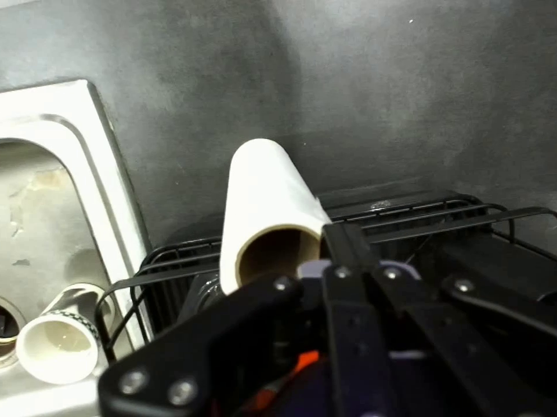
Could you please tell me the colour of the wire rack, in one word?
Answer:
Black
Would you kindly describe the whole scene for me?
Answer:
A dark gripper reaches over a wire rack on a dark grey counter, close to a white roll with a hollow brown core. To the left is a metal sink with a pale cup lying on its side in it. A bit of bright orange shows among the gripper's parts at the bottom.
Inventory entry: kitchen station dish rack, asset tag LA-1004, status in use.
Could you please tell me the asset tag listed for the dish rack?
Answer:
The asset tag listed for the dish rack is LA-1004.
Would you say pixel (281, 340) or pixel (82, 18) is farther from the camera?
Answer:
pixel (82, 18)
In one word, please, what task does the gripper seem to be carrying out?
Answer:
Grasping
